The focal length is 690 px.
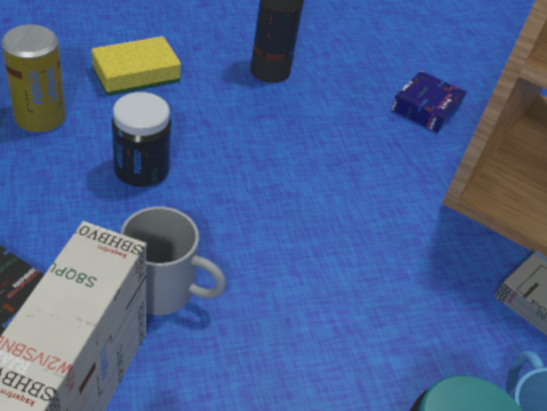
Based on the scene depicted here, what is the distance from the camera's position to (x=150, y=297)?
688 mm

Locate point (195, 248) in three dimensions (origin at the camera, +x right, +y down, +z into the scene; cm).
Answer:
(-7.7, 4.2, 67.5)

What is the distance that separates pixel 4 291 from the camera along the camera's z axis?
0.674 metres

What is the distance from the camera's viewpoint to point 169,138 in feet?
2.647

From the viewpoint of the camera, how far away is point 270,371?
2.244 feet

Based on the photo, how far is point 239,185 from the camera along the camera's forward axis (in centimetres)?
86.0

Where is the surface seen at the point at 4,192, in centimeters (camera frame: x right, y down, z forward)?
(-31.9, -1.6, 79.7)

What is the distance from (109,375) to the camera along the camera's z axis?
606 mm

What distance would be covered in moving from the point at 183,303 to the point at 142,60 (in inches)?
15.60

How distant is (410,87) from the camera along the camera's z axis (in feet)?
3.302

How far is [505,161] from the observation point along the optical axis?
935mm

